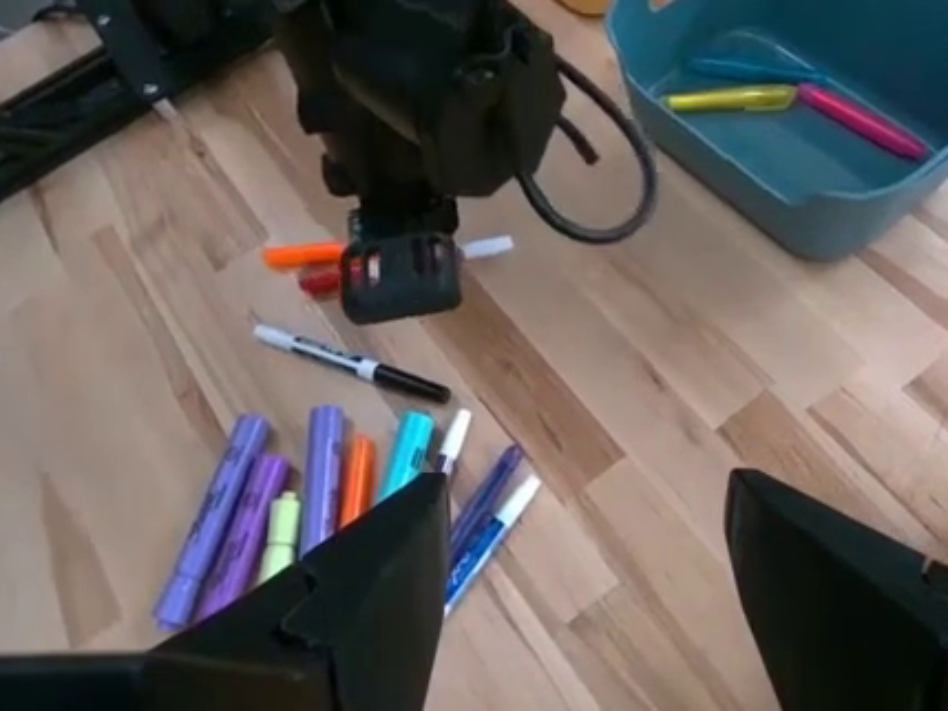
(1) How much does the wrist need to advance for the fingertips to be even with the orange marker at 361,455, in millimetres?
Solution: Roughly 260 millimetres ahead of the tips.
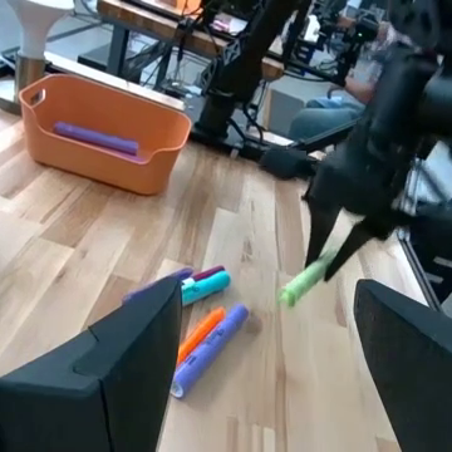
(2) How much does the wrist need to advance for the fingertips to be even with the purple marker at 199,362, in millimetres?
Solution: Roughly 190 millimetres ahead of the tips.
